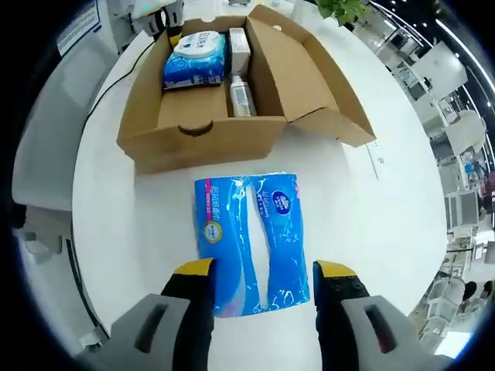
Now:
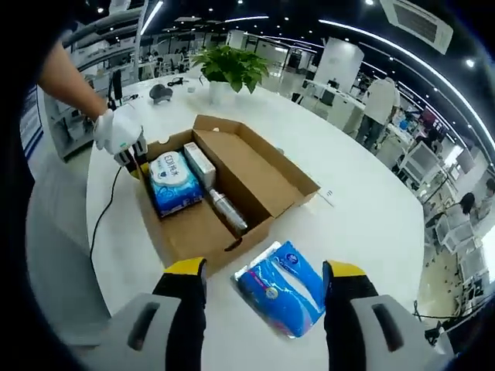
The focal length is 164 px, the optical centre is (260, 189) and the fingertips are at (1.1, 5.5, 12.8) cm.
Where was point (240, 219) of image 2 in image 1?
[249, 115]
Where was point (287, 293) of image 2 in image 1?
[233, 245]
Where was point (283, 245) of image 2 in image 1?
[282, 175]
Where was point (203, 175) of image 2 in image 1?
[232, 56]
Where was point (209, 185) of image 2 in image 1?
[235, 70]
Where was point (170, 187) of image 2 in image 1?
[186, 58]
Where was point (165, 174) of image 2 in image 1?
[189, 45]
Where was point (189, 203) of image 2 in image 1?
[202, 82]
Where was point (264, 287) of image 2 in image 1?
[209, 217]
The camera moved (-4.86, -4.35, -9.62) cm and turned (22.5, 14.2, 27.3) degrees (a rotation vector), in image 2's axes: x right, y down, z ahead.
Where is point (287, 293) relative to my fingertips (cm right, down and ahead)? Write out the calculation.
In image 1: (233, 245)
Lens distortion: too large to triangulate
Depth by eye ≈ 18.9 cm
Right of the camera ≈ 3.7 cm
Down from the camera ≈ 14.3 cm
Offset = (right, down, depth) − fingertips = (3.7, 14.3, 18.9) − (1.1, 5.5, 12.8) = (2.6, 8.8, 6.1) cm
Would closing now pinch that exact spot? no
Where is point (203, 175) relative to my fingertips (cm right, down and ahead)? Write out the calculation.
In image 1: (232, 56)
Lens distortion: too large to triangulate
Depth by eye ≈ 30.5 cm
Right of the camera ≈ -11.0 cm
Down from the camera ≈ -2.6 cm
Offset = (right, down, depth) − fingertips = (-11.0, -2.6, 30.5) − (1.1, 5.5, 12.8) = (-12.1, -8.1, 17.7) cm
Would closing now pinch that exact spot? no
